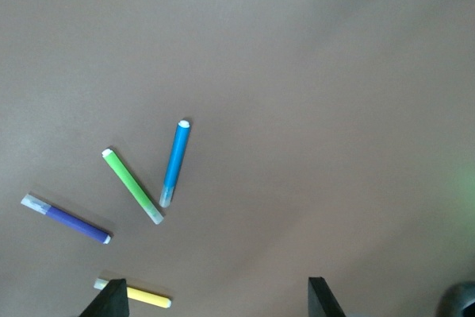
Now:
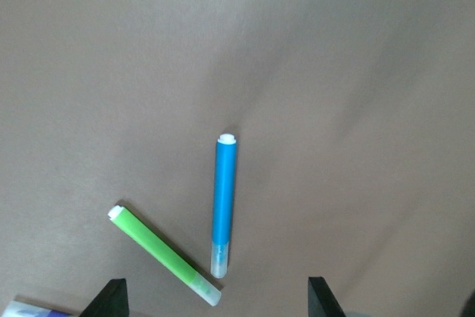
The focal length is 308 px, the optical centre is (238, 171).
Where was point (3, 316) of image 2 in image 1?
[21, 202]
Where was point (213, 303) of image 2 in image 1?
[157, 223]
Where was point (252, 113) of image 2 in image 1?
[203, 111]
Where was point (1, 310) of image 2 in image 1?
[20, 198]
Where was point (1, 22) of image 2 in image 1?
[60, 24]
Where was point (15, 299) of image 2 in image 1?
[29, 193]
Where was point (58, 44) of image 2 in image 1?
[91, 44]
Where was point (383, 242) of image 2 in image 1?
[272, 208]
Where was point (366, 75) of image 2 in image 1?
[276, 104]
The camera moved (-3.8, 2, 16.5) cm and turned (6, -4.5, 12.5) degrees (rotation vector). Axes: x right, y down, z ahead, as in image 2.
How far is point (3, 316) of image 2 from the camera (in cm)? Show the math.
Match in image 1: (21, 202)
Lens distortion: small
Without the rotation = (21, 202) rotated by (-6, 4.5, -12.5) degrees = (65, 275)
Disparity in x = 65 - 3 = 62 px
Pixels from centre = 65 - 238 = -173 px
Depth = (focal length * move right - pixels from centre * move ahead) / disparity = (308 * (-3.8) - (-173) * 16.5) / 62 = (-1170.4 - (-2854.5)) / 62 = 1684.1 / 62 = 27.2 cm
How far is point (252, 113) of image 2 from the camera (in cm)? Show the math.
Match in image 1: (203, 111)
Lens distortion: small
Without the rotation = (203, 111) rotated by (-6, 4.5, -12.5) degrees = (219, 150)
Disparity in y = 150 - 113 = 37 px
Pixels from centre = 150 - 171 = -21 px
Depth = (focal length * move down - pixels from centre * move ahead) / disparity = (308 * 2 - (-21) * 16.5) / 37 = (616 - (-346.5)) / 37 = 962.5 / 37 = 26.0 cm
